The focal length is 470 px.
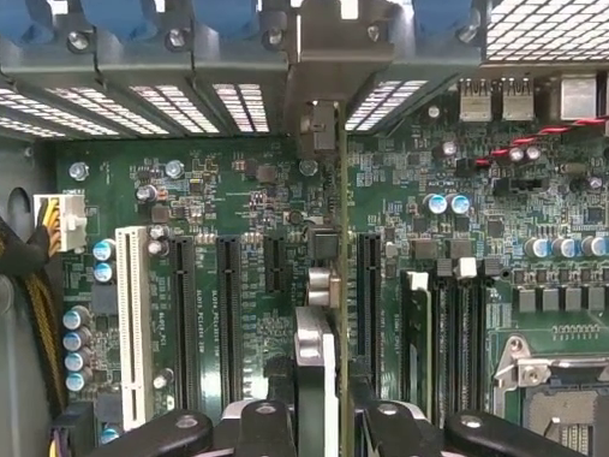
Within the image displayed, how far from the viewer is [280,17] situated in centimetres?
9.7

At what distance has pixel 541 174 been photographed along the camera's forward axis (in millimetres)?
213

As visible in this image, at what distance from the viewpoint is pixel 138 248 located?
0.636ft

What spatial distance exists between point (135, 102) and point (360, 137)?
0.352 feet

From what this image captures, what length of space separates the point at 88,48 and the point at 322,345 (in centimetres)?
9.4

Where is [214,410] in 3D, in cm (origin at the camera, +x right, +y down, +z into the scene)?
(-4.0, 8.1, 21.1)

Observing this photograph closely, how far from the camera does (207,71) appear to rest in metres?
0.101

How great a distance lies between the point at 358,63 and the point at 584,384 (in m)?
0.195

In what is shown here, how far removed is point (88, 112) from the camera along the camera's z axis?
14.2 centimetres

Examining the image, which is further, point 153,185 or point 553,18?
point 153,185

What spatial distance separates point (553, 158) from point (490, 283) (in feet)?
0.213

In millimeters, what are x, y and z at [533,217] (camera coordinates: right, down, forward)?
(103, -5, 214)

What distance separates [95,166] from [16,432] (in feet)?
0.365

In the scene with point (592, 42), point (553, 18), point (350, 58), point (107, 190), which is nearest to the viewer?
point (350, 58)

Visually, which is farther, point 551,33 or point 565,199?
point 565,199

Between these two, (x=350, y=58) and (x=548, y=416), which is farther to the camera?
(x=548, y=416)

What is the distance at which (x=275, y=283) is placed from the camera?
20.2 centimetres

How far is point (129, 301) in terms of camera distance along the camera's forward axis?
0.195m

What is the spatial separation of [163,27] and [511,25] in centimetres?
9.9

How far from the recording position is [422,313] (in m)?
0.194

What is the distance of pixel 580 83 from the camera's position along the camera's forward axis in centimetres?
18.2

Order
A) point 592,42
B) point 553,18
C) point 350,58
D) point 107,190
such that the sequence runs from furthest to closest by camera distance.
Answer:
1. point 107,190
2. point 592,42
3. point 553,18
4. point 350,58

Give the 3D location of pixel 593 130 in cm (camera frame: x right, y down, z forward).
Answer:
(11.4, -3.9, 18.7)
